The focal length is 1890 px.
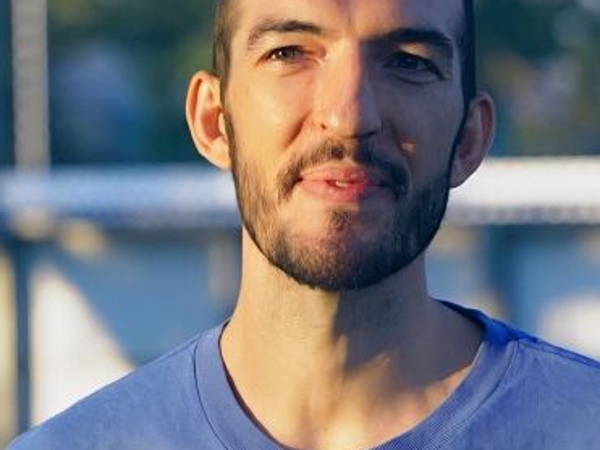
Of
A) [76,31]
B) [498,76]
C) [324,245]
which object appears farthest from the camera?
[76,31]

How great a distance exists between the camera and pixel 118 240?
30.7ft

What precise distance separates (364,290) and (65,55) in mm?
22023

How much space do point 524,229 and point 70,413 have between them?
6360mm

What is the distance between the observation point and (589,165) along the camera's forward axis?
8.41m

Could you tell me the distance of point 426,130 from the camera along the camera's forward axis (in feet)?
7.17

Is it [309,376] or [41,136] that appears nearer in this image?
[309,376]

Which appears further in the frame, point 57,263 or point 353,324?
point 57,263

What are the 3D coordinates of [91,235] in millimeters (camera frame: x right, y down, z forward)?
(-1036, 52, 9349)

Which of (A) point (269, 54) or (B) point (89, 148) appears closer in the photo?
(A) point (269, 54)

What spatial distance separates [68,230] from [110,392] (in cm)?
701

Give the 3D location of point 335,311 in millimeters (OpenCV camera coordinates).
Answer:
(42, 103, 2241)

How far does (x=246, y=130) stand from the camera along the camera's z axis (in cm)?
224

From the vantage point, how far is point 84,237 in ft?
30.7

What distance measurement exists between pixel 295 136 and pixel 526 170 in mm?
6415

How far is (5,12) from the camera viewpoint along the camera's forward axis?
9.67m

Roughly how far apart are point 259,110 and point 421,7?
22 centimetres

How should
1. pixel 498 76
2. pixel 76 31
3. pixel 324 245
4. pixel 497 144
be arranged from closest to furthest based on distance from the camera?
pixel 324 245, pixel 497 144, pixel 498 76, pixel 76 31

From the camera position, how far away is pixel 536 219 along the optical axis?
27.8ft

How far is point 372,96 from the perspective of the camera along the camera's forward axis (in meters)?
2.15

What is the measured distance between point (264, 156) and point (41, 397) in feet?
23.9

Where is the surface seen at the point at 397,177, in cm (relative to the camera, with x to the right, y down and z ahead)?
(11, -5, 214)

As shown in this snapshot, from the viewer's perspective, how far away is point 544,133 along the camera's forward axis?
876 cm
